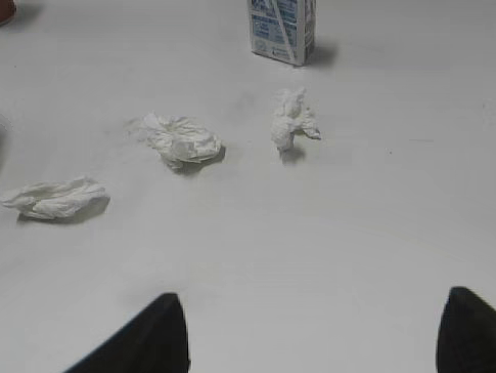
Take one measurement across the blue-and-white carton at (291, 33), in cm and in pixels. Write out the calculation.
Actual size ~ 6.9 cm
Edges: (250, 33), (315, 33)
Size in pixels = 315 - 250 = 65 px
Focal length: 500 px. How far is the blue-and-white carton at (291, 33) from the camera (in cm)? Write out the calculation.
Depth = focal length * actual size / size in pixels = 500 * 6.9 / 65 = 53.1 cm
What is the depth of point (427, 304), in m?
0.365
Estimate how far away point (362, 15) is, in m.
0.609
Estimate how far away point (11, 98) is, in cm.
49.3
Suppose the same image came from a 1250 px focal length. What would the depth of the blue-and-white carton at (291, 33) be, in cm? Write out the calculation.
Depth = focal length * actual size / size in pixels = 1250 * 6.9 / 65 = 132.7 cm
